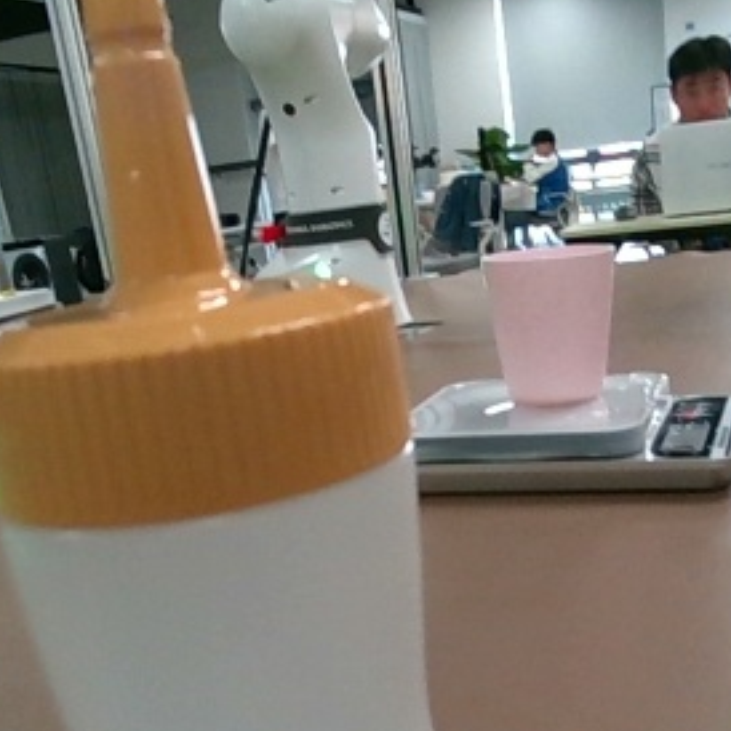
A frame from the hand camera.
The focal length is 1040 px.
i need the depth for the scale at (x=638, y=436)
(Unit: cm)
approx. 54.1 centimetres
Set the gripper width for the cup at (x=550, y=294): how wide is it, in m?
approx. 0.065 metres
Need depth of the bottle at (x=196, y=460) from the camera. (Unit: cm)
approx. 10.8 centimetres
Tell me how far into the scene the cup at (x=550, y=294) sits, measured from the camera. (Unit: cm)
approx. 56.0 centimetres
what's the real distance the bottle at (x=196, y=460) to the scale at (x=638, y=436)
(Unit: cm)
approx. 45.4 centimetres
